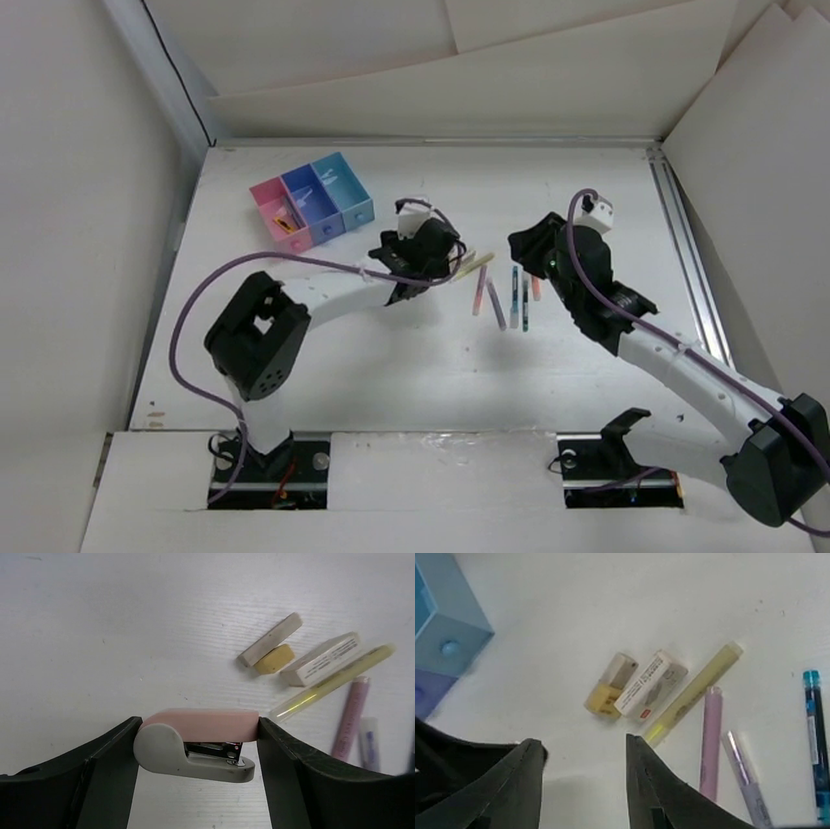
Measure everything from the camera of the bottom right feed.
The left-right offset of the pens at (818, 743) with respect to the end effector is 14 cm right.
To be level with the pens at (818, 743), the gripper must still advance 7 cm.
